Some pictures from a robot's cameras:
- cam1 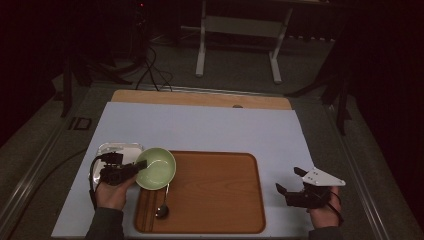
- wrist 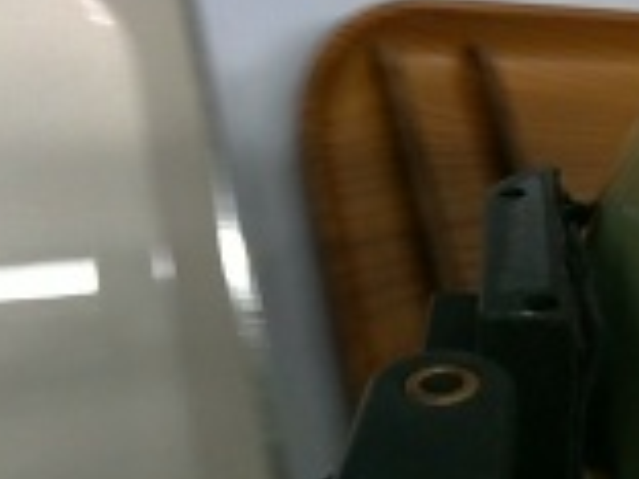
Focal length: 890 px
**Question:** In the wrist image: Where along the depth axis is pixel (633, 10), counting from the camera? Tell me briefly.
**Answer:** Approximately 206 mm.

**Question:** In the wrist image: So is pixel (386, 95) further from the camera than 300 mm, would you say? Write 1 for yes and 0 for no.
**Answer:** 0

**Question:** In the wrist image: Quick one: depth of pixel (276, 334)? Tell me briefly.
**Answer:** Around 161 mm.

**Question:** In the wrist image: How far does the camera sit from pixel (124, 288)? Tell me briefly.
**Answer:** The depth is 157 mm.

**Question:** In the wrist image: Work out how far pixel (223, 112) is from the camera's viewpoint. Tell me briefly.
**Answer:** Roughly 177 mm.

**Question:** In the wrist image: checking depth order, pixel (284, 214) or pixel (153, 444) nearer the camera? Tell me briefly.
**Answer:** Going with pixel (153, 444).

